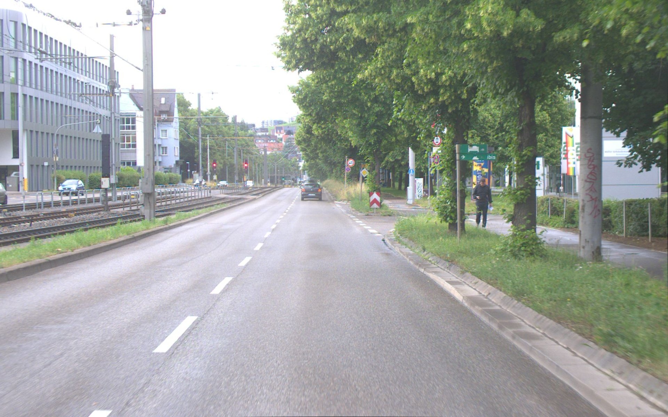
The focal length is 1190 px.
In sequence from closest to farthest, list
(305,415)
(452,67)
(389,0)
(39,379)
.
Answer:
1. (305,415)
2. (39,379)
3. (389,0)
4. (452,67)

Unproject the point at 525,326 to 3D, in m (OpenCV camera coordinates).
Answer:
(2.03, 1.27, 12.51)

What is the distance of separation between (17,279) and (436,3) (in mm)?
8052

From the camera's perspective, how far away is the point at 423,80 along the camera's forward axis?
2744cm

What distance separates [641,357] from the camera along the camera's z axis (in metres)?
9.20

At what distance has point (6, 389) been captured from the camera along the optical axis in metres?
8.98

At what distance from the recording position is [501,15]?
17285 millimetres

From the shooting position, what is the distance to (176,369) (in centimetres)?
1006

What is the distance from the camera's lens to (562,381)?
9.54m

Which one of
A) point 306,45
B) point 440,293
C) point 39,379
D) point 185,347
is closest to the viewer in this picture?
point 39,379

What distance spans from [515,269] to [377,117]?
4314 cm

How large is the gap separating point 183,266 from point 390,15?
20.2 ft

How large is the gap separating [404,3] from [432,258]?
618 centimetres

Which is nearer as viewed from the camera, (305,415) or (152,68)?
(305,415)

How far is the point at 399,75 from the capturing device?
90.5ft

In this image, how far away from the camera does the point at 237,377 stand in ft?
31.4

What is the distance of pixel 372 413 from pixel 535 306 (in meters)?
5.56

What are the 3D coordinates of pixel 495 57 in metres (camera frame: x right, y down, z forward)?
(2.51, -2.24, 18.28)

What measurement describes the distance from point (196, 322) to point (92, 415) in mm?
5432

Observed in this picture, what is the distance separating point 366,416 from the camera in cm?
797

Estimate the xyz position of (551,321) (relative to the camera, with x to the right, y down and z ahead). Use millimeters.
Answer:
(2225, 1187, 12083)

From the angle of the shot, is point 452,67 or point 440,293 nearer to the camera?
point 440,293

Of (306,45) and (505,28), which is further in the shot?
(306,45)
